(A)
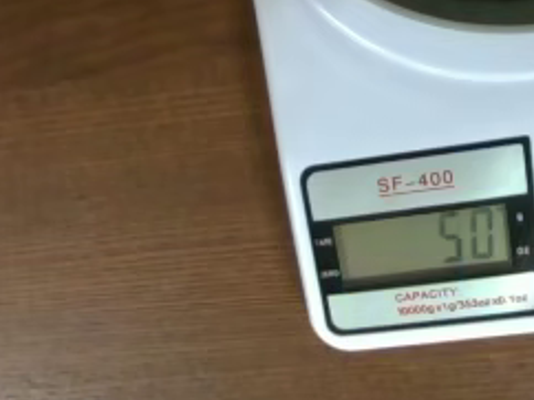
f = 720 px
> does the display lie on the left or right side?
right
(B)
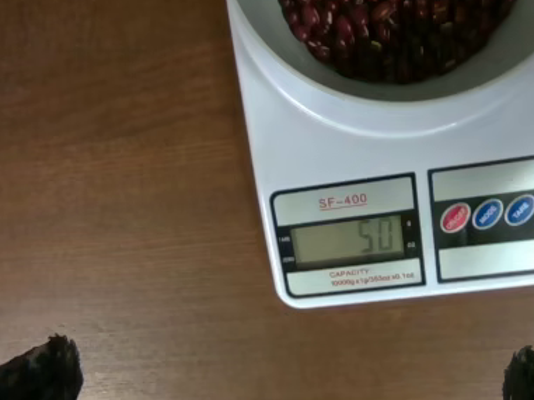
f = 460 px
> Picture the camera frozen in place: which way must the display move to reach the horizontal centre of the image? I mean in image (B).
left
